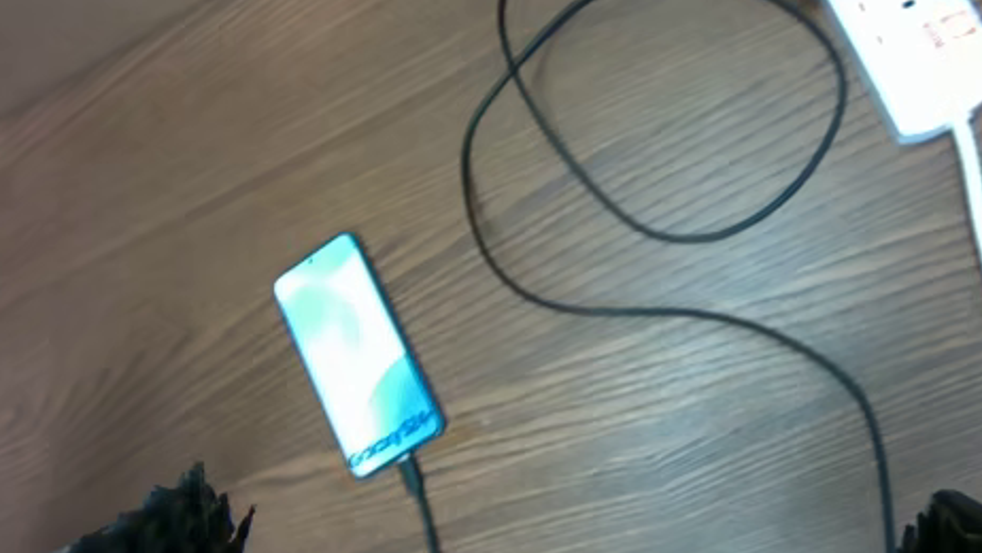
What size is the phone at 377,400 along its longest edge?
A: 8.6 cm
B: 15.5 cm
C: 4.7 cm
B
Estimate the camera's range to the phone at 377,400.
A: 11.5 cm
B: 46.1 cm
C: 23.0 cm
B
